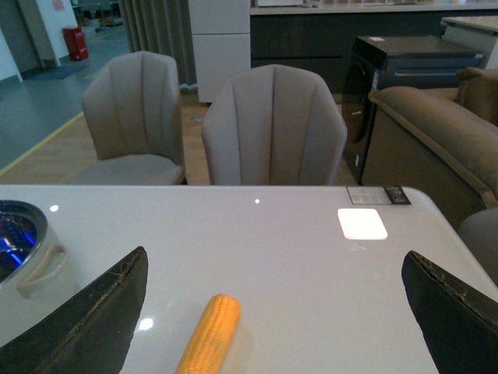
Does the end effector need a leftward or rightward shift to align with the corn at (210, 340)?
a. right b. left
b.
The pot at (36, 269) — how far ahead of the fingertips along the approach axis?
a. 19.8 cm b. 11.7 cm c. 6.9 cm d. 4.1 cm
a.
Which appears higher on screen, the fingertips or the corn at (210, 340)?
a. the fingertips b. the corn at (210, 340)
a.
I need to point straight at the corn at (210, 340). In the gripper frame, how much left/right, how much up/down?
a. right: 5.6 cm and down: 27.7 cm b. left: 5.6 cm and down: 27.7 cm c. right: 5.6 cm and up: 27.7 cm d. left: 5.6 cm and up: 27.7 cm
b.
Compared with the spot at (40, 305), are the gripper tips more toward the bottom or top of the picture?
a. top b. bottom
a.
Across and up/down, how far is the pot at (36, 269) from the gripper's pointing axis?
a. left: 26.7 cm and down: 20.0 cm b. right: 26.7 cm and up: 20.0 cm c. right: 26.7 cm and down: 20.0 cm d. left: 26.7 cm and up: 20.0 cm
a.
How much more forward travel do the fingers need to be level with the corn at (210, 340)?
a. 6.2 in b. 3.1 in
a.
